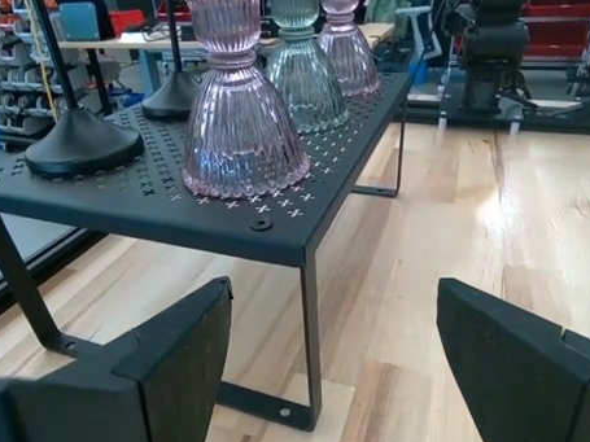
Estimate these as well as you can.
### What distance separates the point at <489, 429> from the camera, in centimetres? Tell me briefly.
The distance between the lens and the point at <489, 429> is 8.2 cm.

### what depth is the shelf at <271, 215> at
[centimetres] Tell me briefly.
Along the camera's viewing axis, the shelf at <271, 215> is 18.6 cm out.

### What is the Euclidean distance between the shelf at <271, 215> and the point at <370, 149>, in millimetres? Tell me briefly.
The straight-line distance between the shelf at <271, 215> and the point at <370, 149> is 105 mm.

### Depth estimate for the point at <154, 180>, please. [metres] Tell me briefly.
Seen from the camera, the point at <154, 180> lies at a depth of 0.226 m.

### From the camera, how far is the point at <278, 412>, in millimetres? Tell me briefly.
The point at <278, 412> appears at a camera distance of 248 mm.

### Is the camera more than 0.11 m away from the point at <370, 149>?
Yes.

